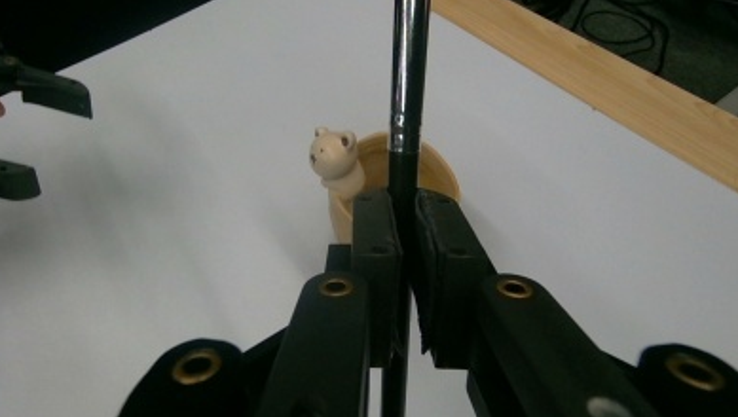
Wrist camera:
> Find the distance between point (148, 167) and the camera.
14.0 in
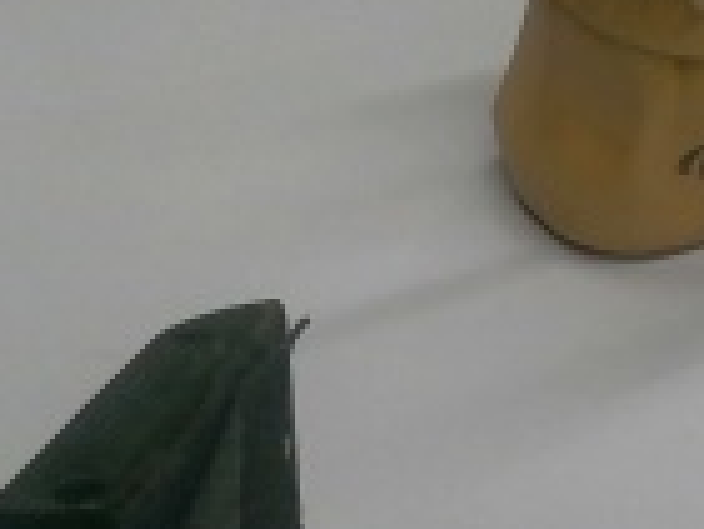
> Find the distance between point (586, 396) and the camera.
9.6 in
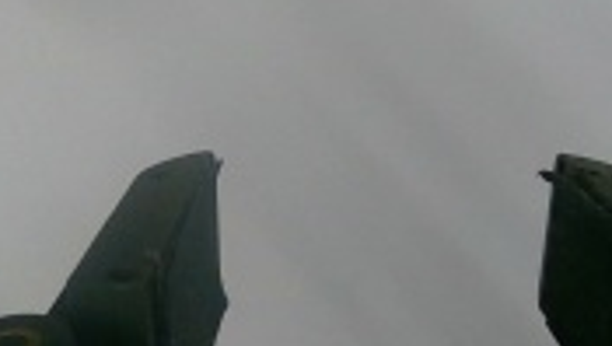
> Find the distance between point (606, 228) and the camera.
3.4 in
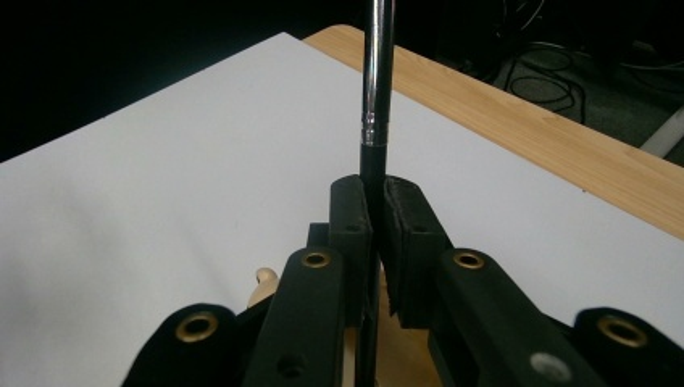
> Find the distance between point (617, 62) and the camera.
48.8 in
